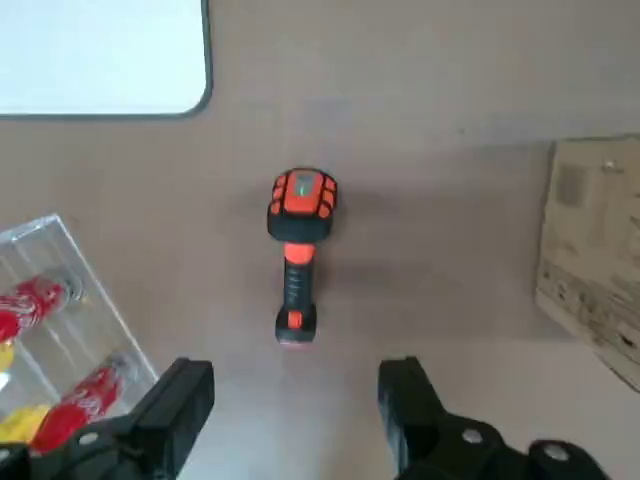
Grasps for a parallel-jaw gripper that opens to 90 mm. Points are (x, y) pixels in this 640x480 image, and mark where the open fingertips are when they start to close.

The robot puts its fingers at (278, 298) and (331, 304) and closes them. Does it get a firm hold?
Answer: No

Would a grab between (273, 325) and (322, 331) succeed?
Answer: No

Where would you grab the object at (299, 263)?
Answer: [[277, 257], [324, 258]]

